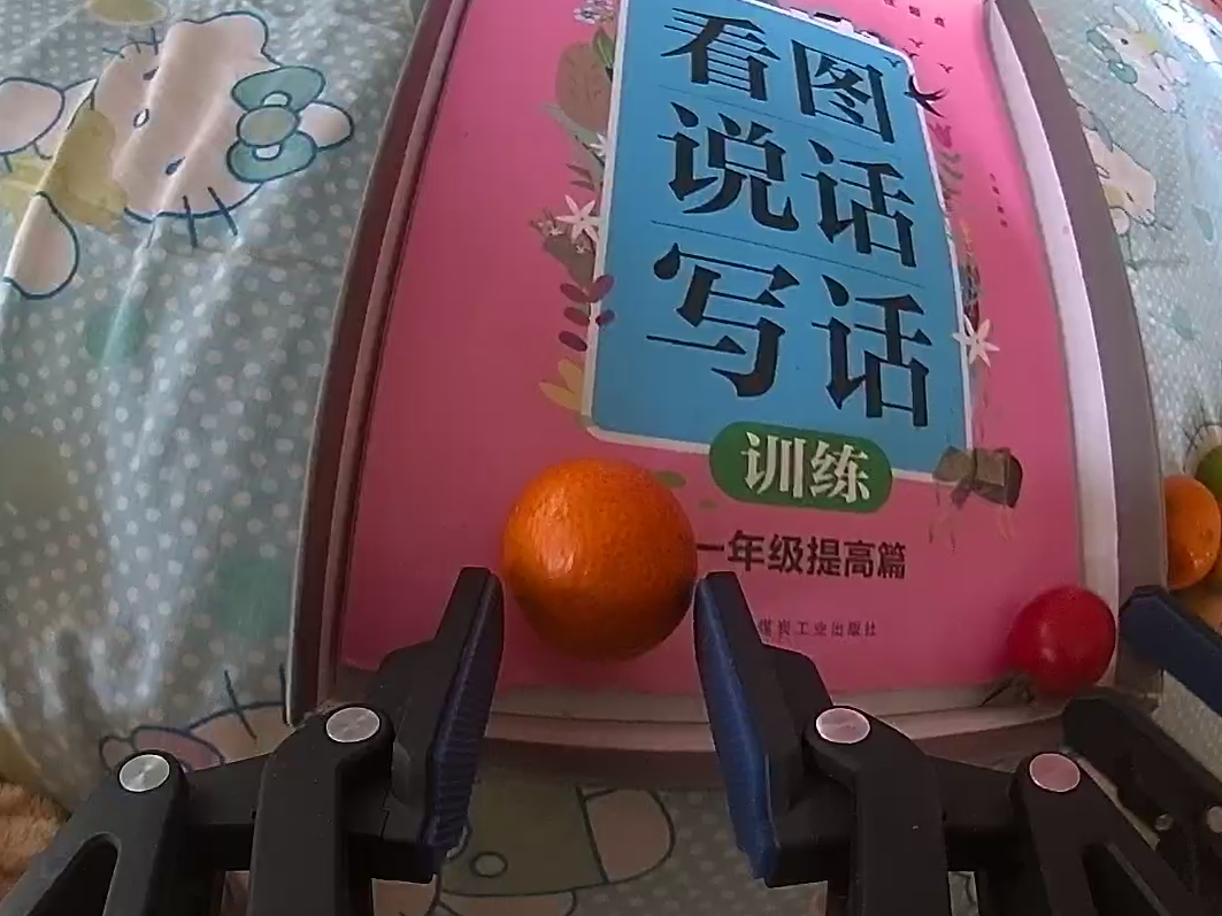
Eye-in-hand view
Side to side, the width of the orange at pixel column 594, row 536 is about 34 mm.
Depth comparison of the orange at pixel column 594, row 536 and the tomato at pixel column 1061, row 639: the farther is the tomato.
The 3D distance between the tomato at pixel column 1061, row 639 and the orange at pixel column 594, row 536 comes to 132 mm.
